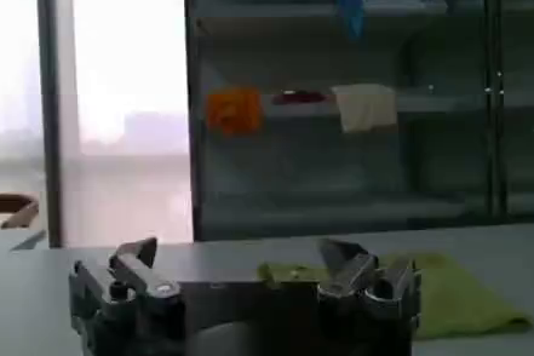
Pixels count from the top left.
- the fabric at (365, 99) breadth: 0.19 m
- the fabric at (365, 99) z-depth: 1.34 m
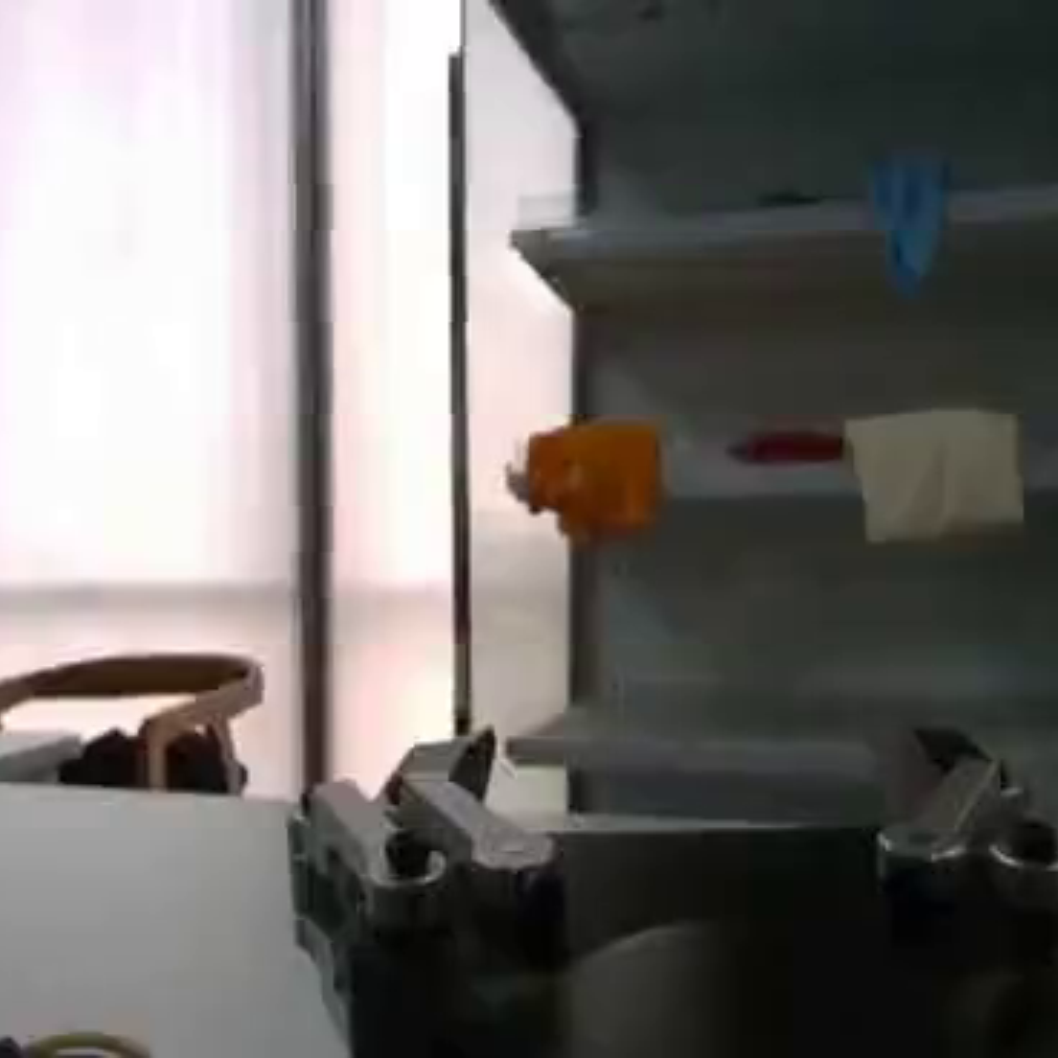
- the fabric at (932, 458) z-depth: 1.18 m
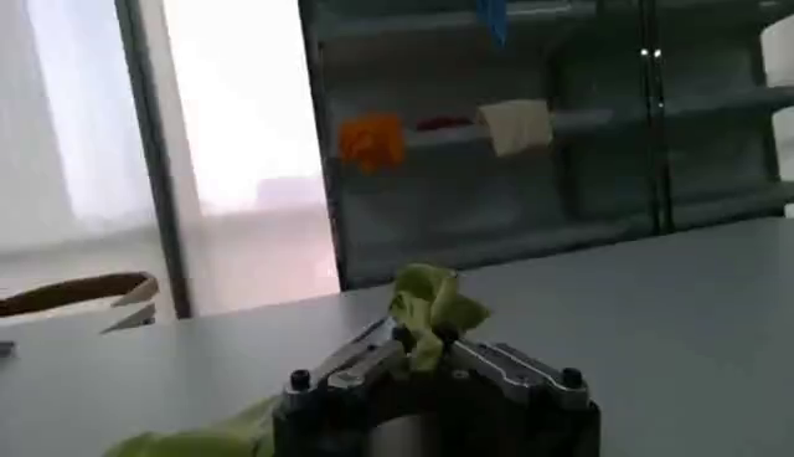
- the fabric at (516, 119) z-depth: 1.22 m
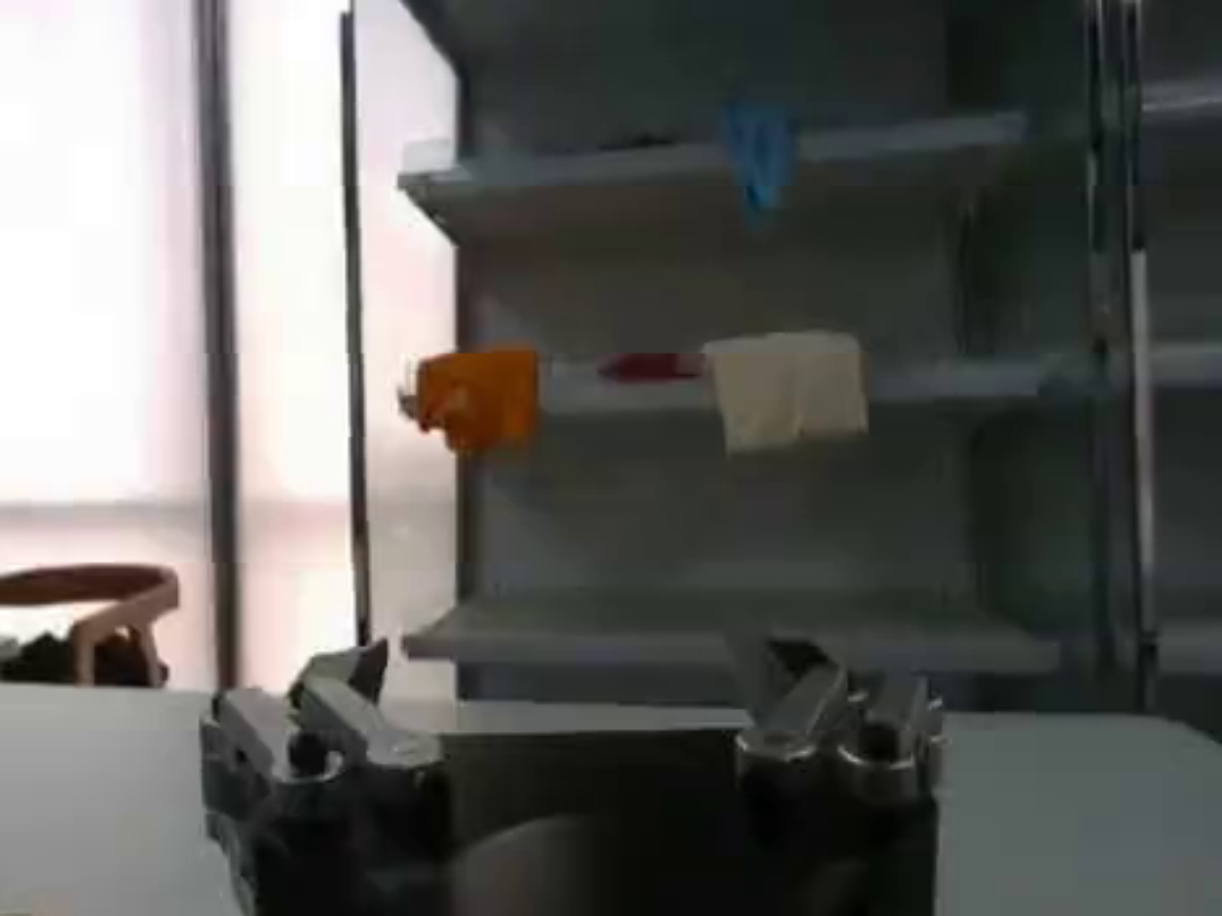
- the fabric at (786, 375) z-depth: 1.18 m
